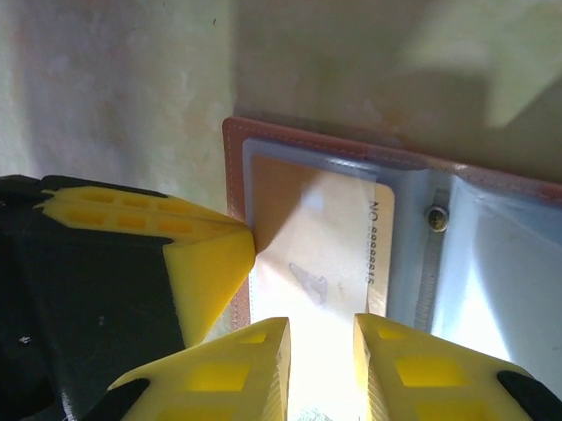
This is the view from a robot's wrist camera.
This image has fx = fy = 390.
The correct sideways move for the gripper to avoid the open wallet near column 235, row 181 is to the right.
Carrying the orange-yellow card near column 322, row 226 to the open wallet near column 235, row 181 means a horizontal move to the left in the frame.
